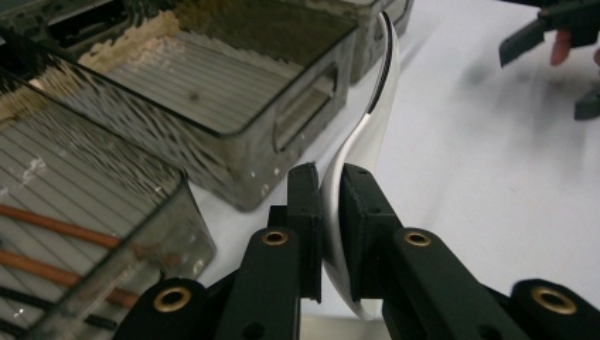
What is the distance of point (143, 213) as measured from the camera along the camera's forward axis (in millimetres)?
215

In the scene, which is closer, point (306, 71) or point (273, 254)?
point (273, 254)

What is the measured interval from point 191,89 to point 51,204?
153mm

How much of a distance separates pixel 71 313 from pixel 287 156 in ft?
0.492

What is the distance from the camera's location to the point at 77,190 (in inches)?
9.00

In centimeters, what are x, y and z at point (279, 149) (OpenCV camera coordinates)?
(-1.4, -1.4, 20.8)

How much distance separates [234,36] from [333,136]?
0.537 feet

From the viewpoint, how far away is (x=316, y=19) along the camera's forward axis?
0.259 m

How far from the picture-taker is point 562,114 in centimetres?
28.1

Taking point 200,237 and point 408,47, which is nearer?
point 200,237

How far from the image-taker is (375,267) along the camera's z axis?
0.262ft

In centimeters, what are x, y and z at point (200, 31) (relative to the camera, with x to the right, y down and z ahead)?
(-11.5, -16.0, 35.3)

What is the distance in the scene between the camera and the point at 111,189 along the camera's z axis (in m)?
0.229

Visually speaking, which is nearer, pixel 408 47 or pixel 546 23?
pixel 546 23

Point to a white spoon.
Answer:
(368,133)

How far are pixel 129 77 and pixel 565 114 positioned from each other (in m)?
0.428

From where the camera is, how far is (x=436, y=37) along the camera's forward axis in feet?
1.212

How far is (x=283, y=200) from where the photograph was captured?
22.4cm
